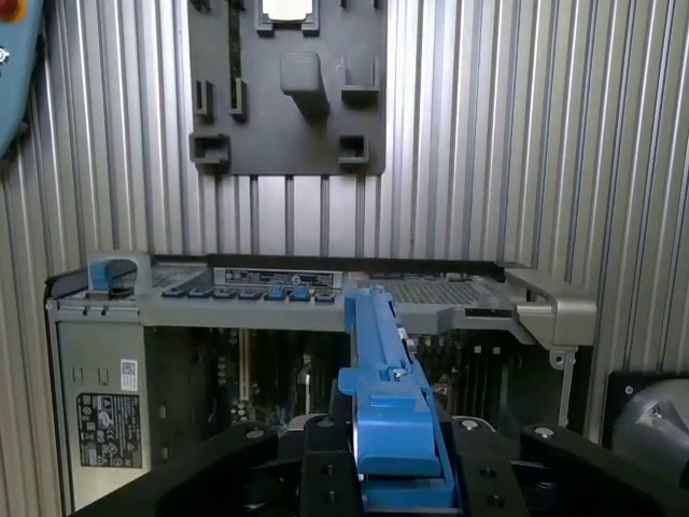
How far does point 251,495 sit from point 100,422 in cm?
29.9

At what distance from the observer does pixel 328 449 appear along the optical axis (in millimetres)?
98

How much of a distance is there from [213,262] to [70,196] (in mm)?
179

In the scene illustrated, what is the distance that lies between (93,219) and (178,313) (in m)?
0.24

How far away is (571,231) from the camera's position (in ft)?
1.55

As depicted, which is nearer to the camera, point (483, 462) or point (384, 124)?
point (483, 462)

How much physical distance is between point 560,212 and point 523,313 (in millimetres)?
203

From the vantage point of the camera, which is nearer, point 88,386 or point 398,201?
point 88,386

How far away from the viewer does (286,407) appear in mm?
490

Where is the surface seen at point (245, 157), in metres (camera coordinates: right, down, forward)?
(-0.105, -0.115, 0.457)

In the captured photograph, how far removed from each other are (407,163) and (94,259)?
0.31m

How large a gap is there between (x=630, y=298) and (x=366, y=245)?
30.8 cm

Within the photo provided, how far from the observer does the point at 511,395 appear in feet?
1.52

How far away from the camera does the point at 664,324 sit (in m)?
0.49

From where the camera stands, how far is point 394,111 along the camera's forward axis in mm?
458

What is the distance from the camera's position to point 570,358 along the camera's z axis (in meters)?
0.32

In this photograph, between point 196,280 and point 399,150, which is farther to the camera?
point 399,150

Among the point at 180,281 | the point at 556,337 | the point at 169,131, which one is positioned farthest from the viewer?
the point at 169,131

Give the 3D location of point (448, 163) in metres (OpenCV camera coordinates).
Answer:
(0.113, -0.110, 0.464)

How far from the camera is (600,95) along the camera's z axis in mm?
455

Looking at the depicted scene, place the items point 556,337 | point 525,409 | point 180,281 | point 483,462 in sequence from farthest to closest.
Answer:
point 525,409, point 180,281, point 556,337, point 483,462

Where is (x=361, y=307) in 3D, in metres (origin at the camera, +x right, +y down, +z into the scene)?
(0.008, 0.021, 0.211)

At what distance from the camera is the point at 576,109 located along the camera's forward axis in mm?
456
